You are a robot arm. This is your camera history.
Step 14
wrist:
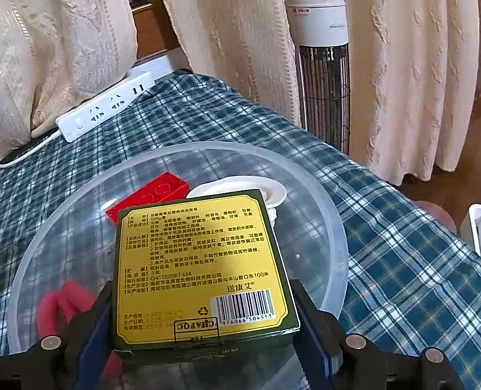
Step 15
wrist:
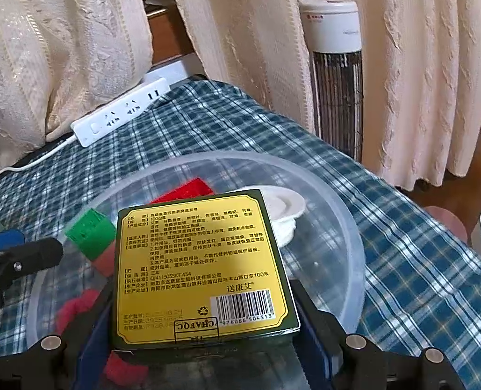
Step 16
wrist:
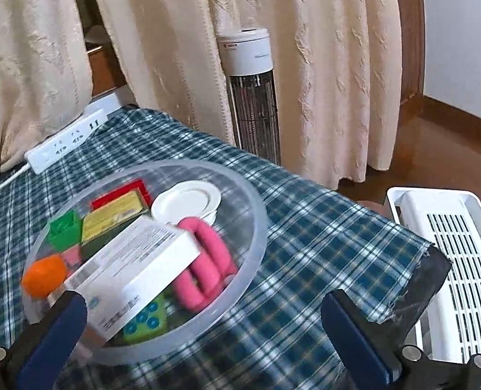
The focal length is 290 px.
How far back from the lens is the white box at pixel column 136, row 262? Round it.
17 centimeters
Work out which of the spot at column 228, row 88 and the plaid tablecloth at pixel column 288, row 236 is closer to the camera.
the plaid tablecloth at pixel column 288, row 236
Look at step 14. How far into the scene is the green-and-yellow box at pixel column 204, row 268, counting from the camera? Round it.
10 centimeters
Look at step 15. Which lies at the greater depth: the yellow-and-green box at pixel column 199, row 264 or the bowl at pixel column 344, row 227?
the bowl
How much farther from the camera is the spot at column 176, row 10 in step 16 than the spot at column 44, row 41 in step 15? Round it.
10 centimeters
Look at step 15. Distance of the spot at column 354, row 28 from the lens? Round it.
45 centimeters
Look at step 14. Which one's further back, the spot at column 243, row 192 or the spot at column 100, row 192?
the spot at column 100, row 192
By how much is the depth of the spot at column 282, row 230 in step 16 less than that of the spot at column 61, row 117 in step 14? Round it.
15 centimeters
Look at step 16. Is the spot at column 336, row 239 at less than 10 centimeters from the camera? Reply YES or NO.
NO
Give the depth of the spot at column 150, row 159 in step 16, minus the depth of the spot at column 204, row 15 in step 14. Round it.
-10 centimeters
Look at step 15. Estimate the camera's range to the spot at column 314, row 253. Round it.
19 centimeters
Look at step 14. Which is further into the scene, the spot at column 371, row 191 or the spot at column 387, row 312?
the spot at column 371, row 191
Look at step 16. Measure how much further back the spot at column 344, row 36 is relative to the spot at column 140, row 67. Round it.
33 centimeters
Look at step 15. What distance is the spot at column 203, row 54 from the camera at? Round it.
51 centimeters
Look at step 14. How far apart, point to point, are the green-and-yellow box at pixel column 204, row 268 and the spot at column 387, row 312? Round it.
11 centimeters
